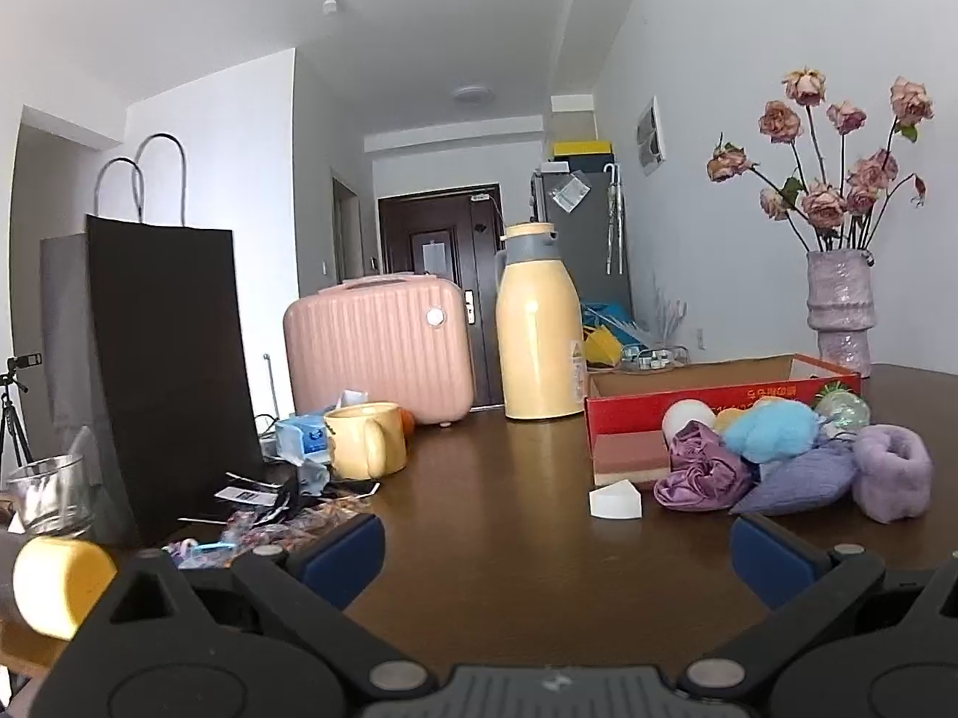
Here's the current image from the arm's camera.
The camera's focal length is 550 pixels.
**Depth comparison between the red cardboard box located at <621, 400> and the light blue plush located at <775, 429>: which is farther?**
Farther: the red cardboard box

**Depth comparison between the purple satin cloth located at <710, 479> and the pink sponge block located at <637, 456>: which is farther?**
Farther: the pink sponge block

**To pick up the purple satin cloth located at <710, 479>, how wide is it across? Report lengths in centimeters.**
Best guess: 6.6 cm.

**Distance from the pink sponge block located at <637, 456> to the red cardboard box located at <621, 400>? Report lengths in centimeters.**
The distance is about 10.7 cm.

